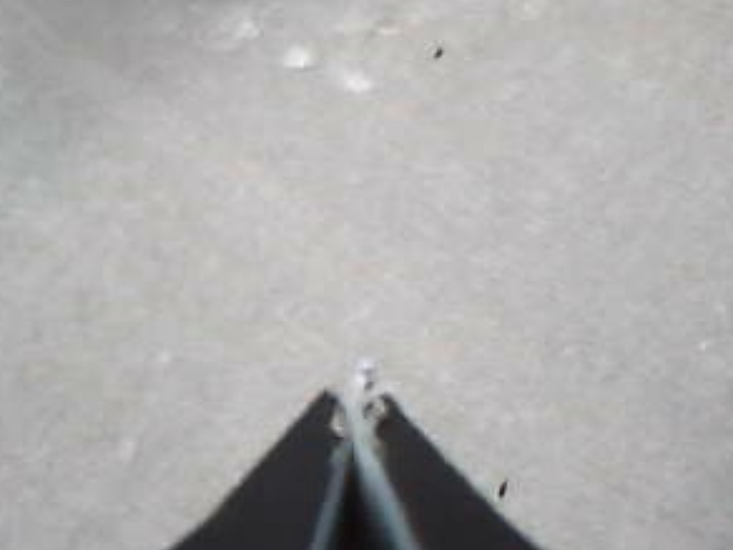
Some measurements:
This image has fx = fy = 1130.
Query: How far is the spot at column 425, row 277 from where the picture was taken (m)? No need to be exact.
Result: Approx. 0.40 m.
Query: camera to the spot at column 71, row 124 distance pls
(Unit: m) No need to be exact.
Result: Approx. 0.42 m.
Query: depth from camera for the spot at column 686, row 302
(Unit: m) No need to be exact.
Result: Approx. 0.40 m.
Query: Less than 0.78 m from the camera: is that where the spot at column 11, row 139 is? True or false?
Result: True.
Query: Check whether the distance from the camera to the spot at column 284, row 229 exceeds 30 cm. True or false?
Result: True.
